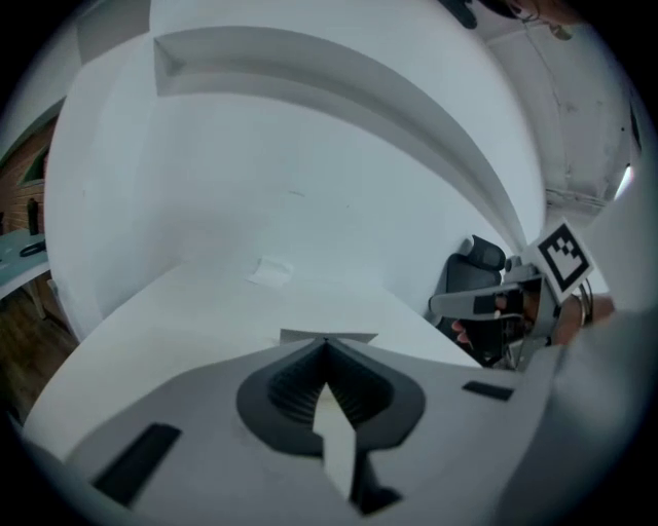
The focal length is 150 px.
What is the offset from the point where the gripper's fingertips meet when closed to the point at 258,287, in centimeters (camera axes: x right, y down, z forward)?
(-20.7, 1.7, 30.6)

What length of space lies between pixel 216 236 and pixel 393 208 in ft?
2.059

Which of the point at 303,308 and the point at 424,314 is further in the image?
the point at 424,314

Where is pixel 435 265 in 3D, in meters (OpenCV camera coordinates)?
(0.579, 0.017, 0.745)

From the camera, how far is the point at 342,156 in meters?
0.447

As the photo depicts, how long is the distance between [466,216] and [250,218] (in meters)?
1.091

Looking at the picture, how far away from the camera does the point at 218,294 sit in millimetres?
328

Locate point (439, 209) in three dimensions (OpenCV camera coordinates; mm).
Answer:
(534, -258, 633)

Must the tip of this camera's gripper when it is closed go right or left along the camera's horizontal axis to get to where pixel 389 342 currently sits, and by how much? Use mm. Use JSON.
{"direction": "right", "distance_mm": 130}

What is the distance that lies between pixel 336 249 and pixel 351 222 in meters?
0.107

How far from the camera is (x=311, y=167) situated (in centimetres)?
43.4

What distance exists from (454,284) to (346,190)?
2.683 feet

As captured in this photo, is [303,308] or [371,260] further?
[371,260]

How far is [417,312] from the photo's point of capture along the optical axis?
831mm

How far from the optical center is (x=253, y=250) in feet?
1.517

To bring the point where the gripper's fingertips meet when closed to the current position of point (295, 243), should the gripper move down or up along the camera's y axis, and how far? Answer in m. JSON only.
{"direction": "up", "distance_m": 0.114}

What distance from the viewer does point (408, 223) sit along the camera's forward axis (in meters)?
0.602

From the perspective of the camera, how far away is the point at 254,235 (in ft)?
1.478

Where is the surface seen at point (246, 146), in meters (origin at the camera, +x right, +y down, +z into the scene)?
(-0.241, -0.341, 0.359)

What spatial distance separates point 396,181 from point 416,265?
407mm

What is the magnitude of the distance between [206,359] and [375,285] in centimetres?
61.9

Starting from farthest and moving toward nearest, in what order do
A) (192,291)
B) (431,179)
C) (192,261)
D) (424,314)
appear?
(424,314) > (431,179) > (192,261) > (192,291)

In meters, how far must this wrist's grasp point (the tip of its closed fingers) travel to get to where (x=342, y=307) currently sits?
0.328

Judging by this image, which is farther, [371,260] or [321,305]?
[371,260]

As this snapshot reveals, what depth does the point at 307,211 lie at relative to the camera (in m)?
0.475

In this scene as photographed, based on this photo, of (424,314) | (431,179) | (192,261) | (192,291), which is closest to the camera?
(192,291)

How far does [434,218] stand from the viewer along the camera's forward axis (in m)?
0.639
